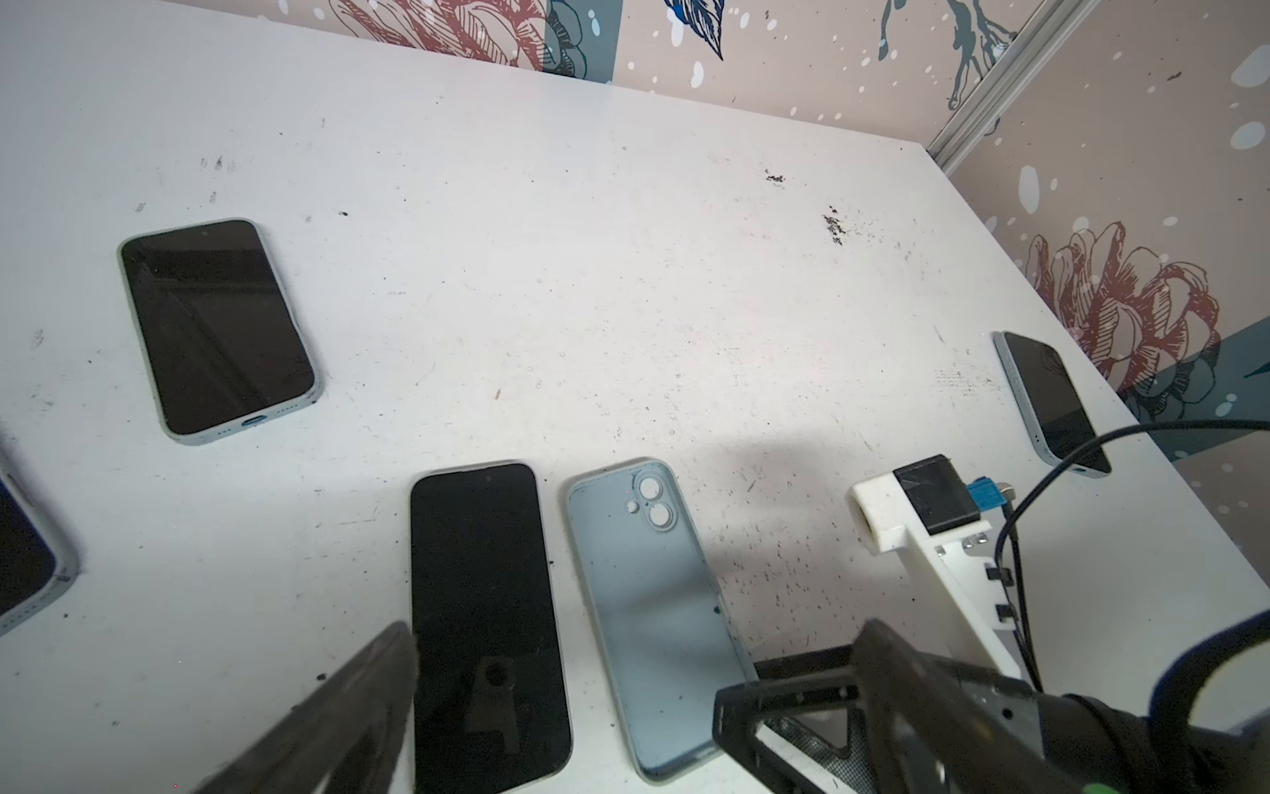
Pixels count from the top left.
Input: For a two-finger grasp, how wide is the pale blue phone case seen at (x=672, y=649)?
Output: 0.078 meters.
Input: What distance is the pale blue phone case seen at (x=672, y=649) from the camera at?
Output: 0.253 meters.
Input: Report the depth value at the silver phone seen at (x=1038, y=378).
Output: 0.460 meters.
